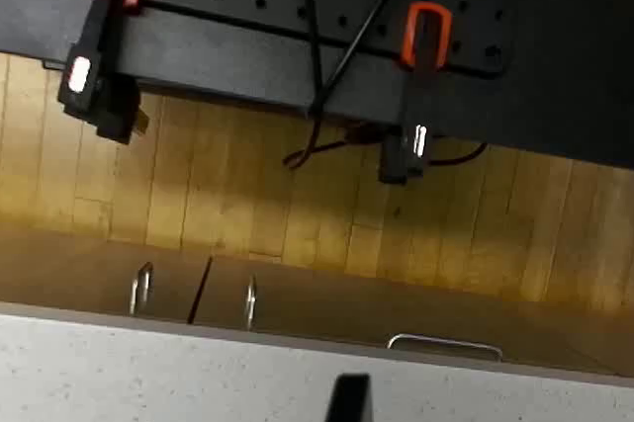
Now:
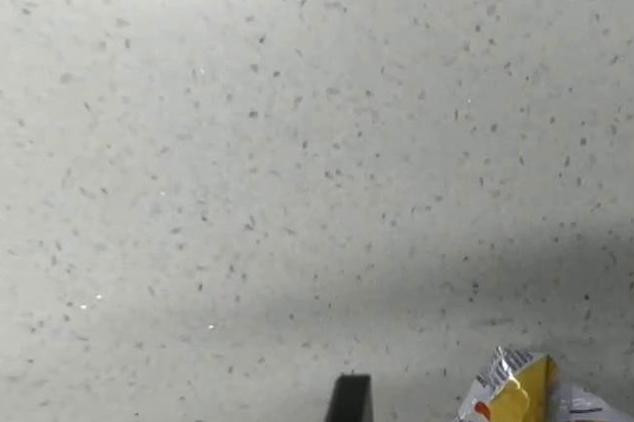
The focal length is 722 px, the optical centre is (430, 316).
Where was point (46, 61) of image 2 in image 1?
[16, 397]
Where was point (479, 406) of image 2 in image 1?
out of view
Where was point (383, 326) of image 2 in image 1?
out of view
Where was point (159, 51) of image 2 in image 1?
[84, 403]
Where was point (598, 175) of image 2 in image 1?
out of view
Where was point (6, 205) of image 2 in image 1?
out of view
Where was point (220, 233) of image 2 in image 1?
out of view
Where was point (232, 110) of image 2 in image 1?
out of view
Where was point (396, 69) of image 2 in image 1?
out of view
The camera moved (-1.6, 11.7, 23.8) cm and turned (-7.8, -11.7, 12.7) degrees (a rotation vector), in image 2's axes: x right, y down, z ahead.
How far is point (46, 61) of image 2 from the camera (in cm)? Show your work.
Same point in image 1: (16, 397)
Lens distortion: small
Corrected for the turn = (16, 397) rotated by (7.8, 11.7, -12.7) degrees = (211, 361)
Shift in y = 361 − 61 = 300 px
Pixels from centre = 361 − 316 = 45 px
Depth = (focal length × move down − pixels from centre × move ahead) / shift = (722 × 11.7 − 45 × 23.8) / 300 = (8447.4 − 1071) / 300 = 7376.4 / 300 = 24.6 cm
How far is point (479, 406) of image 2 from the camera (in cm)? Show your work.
Same point in image 1: out of view, so can't triangulate
Depth ≈ 27.0 cm
